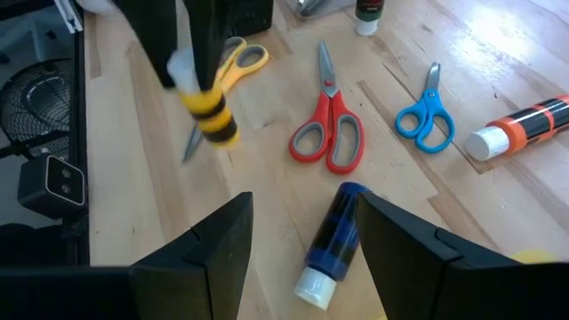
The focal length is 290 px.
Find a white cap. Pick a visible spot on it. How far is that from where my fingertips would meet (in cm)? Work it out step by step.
Where the fingertips would meet: at (311, 207), depth ≈ 10.9 cm
White cap: at (316, 287), depth ≈ 20.7 cm
Forward = object depth − fingertip depth = 20.7 − 10.9 = 9.8 cm
Right of the fingertips ≈ 1.3 cm
Down from the fingertips ≈ 7.4 cm
Distance = √(forward² + right² + down²) = √(9.8² + 1.3² + 7.4²) = 12.3 cm
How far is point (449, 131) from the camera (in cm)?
29.1
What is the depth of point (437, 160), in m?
0.278
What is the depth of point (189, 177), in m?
0.298
